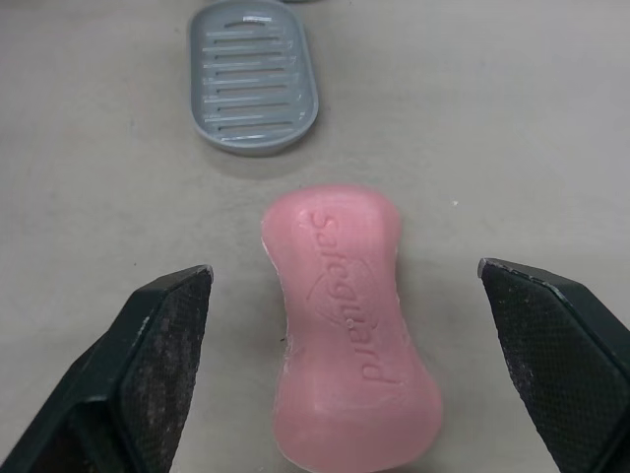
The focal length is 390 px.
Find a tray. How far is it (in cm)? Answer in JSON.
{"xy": [255, 84], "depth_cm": 19.6}
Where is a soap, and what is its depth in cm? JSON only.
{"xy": [344, 316], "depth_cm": 11.4}
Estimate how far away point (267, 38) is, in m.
0.213
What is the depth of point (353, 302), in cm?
11.6
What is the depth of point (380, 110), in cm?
19.2
